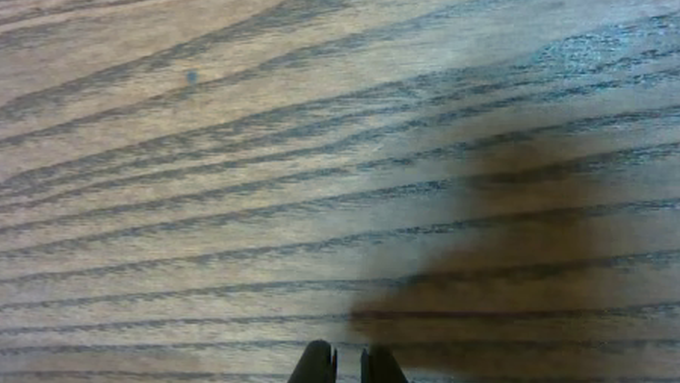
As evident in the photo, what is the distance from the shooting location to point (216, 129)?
0.391 ft

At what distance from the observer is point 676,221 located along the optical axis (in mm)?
86

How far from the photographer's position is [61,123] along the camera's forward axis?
0.136 metres

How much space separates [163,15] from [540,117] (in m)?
0.092

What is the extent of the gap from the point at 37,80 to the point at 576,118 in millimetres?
139

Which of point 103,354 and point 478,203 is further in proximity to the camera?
point 103,354

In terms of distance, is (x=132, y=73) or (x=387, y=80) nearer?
(x=387, y=80)

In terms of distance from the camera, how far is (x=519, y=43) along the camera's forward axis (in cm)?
9.4

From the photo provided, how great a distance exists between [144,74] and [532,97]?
0.093 meters

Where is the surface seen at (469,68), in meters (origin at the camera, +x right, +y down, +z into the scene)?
(0.026, -0.025, 0.098)

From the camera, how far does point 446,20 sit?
0.325 feet

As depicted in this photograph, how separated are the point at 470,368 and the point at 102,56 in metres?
0.118

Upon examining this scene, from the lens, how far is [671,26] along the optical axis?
8.5cm

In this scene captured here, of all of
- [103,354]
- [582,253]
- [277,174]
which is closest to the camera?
[582,253]

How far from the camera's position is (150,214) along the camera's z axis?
12.8 cm

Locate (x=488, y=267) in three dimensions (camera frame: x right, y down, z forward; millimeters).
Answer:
(30, 15, 99)

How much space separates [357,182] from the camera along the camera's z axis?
10.7 cm

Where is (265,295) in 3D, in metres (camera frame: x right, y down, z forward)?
(-0.017, 0.025, 0.117)

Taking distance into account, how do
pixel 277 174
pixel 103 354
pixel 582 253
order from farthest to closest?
pixel 103 354
pixel 277 174
pixel 582 253

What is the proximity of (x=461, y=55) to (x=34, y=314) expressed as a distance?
13.6cm

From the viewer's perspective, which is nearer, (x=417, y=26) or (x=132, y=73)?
(x=417, y=26)

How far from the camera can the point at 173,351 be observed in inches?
5.01

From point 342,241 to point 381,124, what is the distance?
0.027 metres
